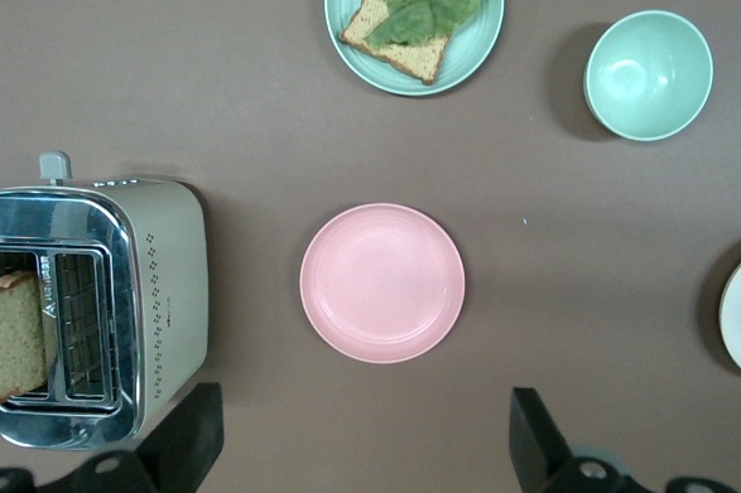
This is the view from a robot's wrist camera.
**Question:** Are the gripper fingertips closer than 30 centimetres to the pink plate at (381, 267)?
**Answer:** No

